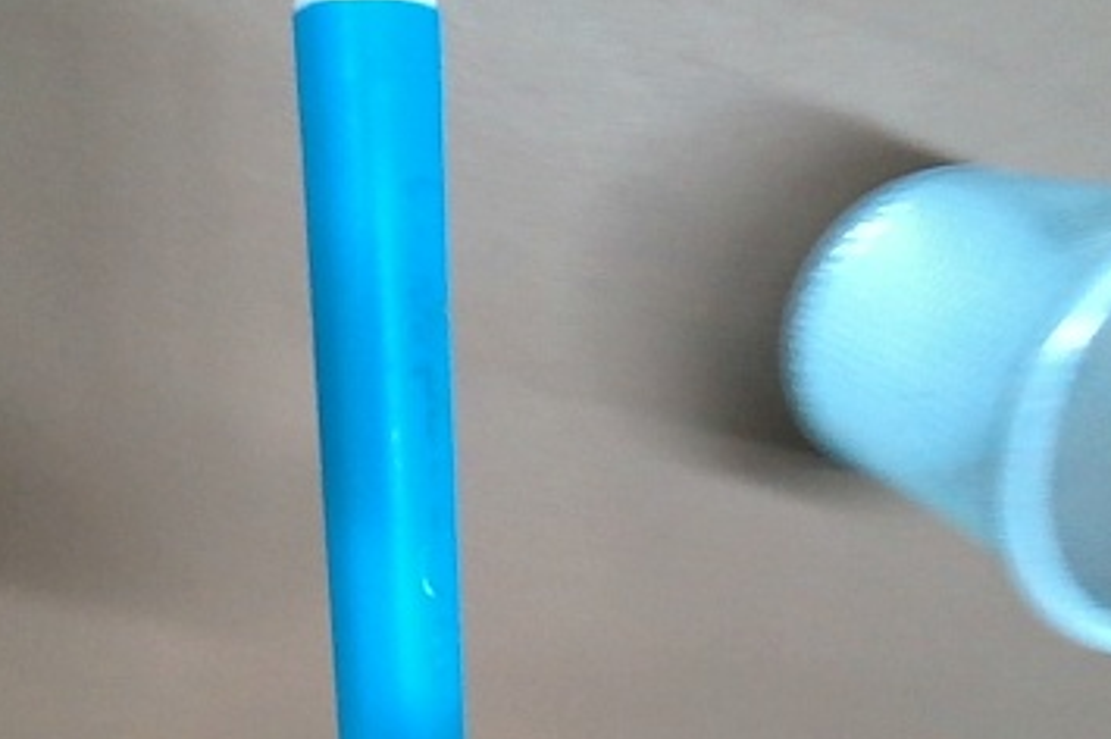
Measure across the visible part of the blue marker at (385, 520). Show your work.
Real span ≈ 1.4 cm
Edge pixels: (327, 523), (455, 518)
Span in the image = √((455 − 327)² + (523 − 518)²) = 128 px
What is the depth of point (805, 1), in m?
0.271
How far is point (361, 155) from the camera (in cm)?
12.2
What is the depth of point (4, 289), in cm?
25.7
